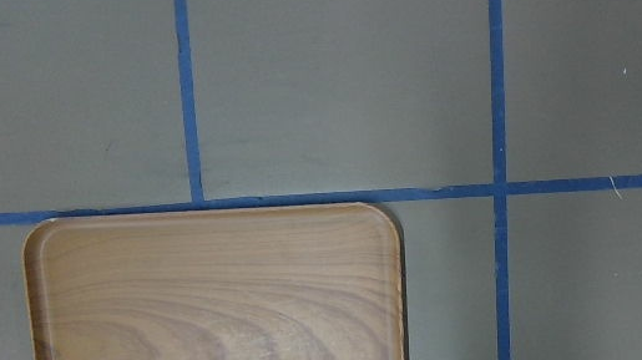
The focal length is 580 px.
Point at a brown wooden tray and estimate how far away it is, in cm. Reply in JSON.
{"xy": [201, 335], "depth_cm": 48.1}
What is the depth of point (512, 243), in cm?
46.0
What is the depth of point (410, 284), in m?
0.468
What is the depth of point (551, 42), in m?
0.441
